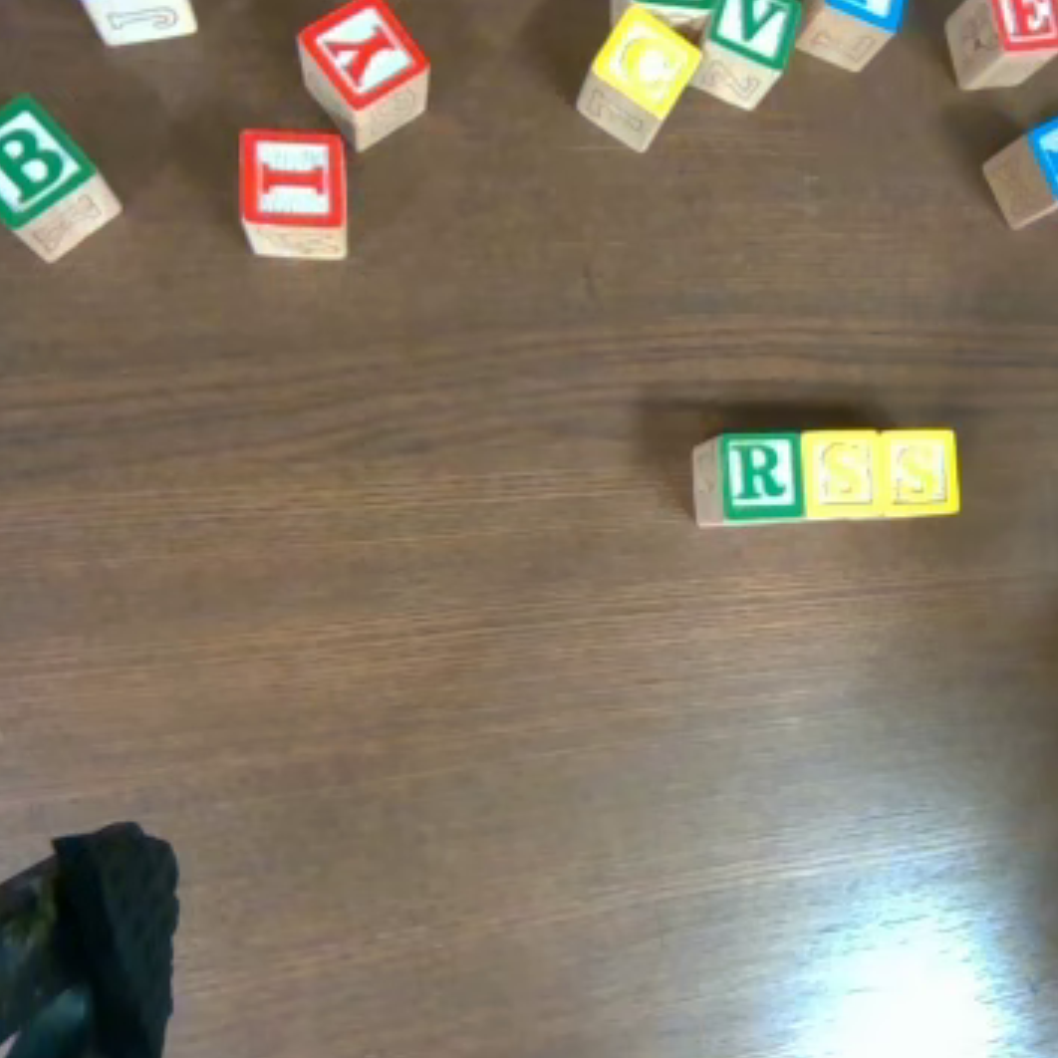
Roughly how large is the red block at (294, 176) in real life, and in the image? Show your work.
Real size ≈ 3.9 cm
Opposite edges: (294, 132), (294, 258)
Apparent size = 258 − 132 = 126 px
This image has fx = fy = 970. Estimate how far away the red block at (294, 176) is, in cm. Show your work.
Depth = focal length × real size / apparent size = 970 × 3.9 / 126 = 30.0 cm
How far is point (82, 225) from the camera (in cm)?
30.3
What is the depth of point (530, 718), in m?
0.342
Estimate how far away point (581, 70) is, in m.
0.359
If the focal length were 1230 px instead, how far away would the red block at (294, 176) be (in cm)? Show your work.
Depth = focal length × real size / apparent size = 1230 × 3.9 / 126 = 38.1 cm
